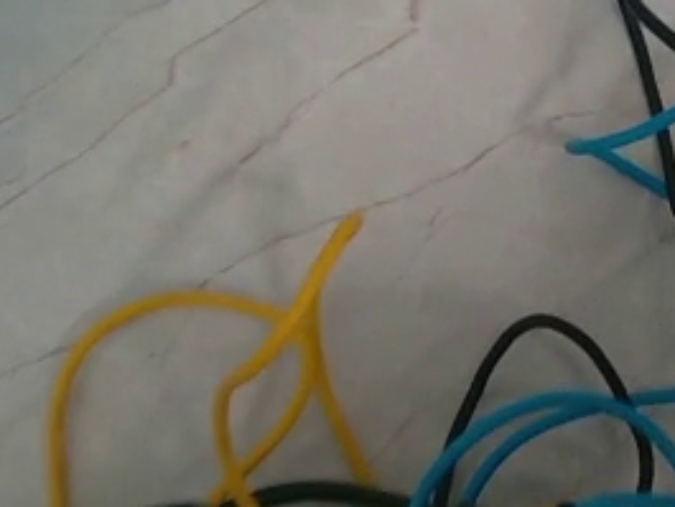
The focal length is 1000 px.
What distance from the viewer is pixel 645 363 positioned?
13.7cm

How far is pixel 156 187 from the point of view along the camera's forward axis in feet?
0.46

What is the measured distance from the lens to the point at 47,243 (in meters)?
0.14

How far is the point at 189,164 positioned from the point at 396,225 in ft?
0.10

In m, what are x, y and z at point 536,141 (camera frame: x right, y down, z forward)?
(0.028, -0.016, 0.141)

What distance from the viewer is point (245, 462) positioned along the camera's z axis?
0.450 ft

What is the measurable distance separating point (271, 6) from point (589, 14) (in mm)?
46

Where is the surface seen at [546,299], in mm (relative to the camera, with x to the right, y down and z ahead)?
(29, 6, 138)

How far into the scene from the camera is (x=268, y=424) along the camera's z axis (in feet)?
0.45

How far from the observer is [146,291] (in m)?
0.14

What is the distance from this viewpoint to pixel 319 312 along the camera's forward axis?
0.14 meters

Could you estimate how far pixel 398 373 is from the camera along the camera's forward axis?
13.8 cm

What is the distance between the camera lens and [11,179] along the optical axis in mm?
142

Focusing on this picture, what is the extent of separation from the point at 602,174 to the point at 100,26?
73 millimetres

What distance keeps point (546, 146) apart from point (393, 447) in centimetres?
4.7

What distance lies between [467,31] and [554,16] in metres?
0.01

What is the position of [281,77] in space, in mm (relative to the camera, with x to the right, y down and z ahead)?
(-7, -25, 143)

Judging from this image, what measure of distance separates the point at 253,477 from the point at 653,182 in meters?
0.07
